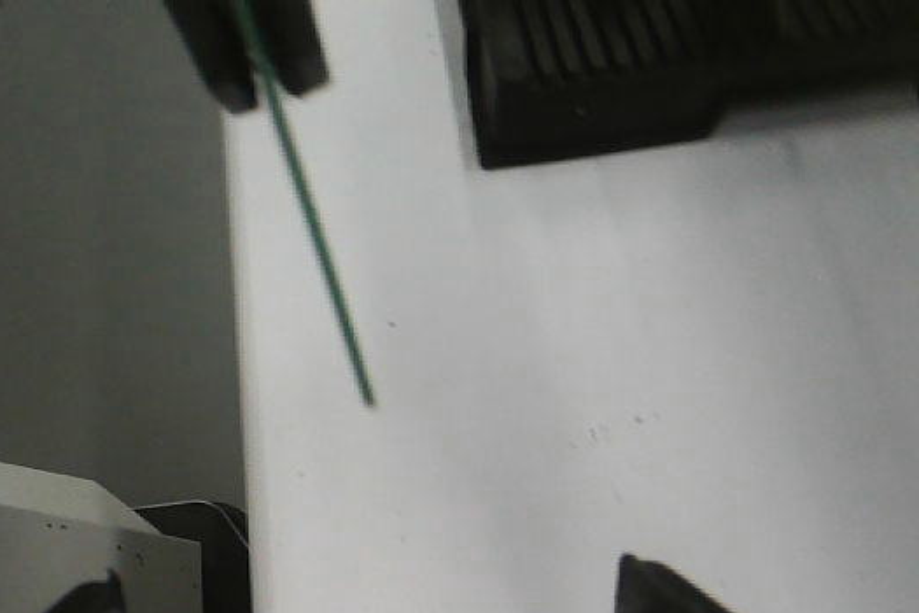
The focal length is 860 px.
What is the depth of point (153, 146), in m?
1.355
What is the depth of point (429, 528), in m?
0.297
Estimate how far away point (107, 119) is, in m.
1.383
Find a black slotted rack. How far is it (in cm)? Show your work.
Position in the image: (571, 77)
Opposite edges: (470, 84), (837, 84)
Apparent size = 837 - 470 = 367 px
True size ≈ 14.3 cm
Distance from the camera = focal length · true size / apparent size = 860 · 14.3 / 367 = 33.5 cm
